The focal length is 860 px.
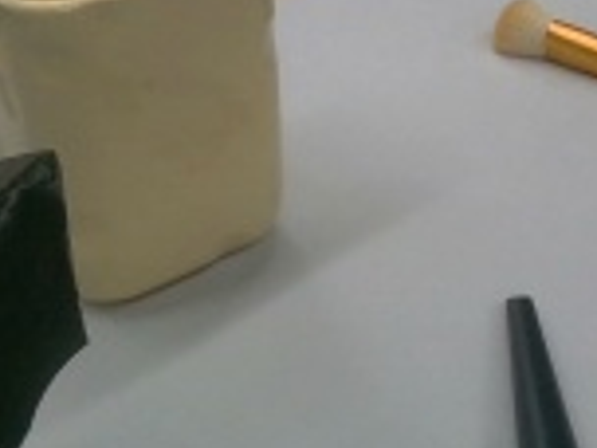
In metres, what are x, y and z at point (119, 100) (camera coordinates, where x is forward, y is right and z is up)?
(0.241, -0.049, 0.035)

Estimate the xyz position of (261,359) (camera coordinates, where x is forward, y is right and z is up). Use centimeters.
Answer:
(26.9, -1.0, -4.0)

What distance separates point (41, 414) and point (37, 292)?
0.184 meters

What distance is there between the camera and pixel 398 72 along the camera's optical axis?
0.411 m

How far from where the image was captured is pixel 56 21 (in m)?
0.222

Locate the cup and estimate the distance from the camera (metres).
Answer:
(131, 100), 0.243 metres

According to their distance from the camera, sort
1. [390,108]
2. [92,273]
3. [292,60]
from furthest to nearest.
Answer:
[292,60] → [390,108] → [92,273]

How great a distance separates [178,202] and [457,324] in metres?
0.097

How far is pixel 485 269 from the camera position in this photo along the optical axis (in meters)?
0.297

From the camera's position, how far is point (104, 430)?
0.826 ft

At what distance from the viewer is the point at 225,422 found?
25.2cm

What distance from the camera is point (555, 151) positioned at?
1.156ft

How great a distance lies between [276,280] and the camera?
11.71 inches

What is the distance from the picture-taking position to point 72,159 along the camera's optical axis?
24.9 centimetres

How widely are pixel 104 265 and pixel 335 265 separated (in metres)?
0.078

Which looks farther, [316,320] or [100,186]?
[316,320]

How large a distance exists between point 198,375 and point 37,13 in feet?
0.376

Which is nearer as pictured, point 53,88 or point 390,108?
point 53,88
